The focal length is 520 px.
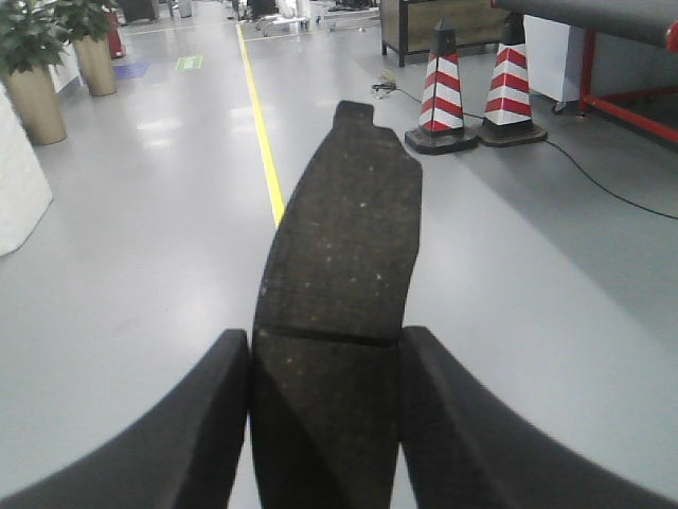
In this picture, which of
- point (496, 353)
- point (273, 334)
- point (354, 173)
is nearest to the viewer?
point (273, 334)

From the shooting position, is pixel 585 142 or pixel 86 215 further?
pixel 585 142

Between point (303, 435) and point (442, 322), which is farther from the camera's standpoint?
point (442, 322)

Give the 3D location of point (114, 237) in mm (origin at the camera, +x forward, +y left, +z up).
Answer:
(2368, 953, -25)

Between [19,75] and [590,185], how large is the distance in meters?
3.403

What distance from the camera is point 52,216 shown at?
2630 mm

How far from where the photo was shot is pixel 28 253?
231.0 cm

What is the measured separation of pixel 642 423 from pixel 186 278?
1521mm

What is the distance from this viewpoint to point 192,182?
2.835 meters

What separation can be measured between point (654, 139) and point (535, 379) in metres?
1.979

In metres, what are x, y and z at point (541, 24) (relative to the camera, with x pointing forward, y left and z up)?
(3.174, -1.302, 1.247)

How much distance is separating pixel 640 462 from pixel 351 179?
4.491 feet

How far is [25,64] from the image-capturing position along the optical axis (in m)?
3.318

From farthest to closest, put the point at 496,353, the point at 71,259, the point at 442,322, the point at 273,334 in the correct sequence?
the point at 71,259
the point at 442,322
the point at 496,353
the point at 273,334

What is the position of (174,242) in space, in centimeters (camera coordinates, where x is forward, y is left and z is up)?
(226.8, 65.8, -4.7)

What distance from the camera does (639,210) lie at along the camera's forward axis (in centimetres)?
215.4

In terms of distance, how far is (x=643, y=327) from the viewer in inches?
61.73

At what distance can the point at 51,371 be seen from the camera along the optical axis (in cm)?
162.4

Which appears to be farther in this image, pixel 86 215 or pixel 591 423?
pixel 86 215

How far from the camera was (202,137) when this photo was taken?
11.484ft

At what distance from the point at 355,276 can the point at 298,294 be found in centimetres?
1.5

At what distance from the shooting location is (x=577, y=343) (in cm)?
153.5

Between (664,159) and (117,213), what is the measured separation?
2.685 metres
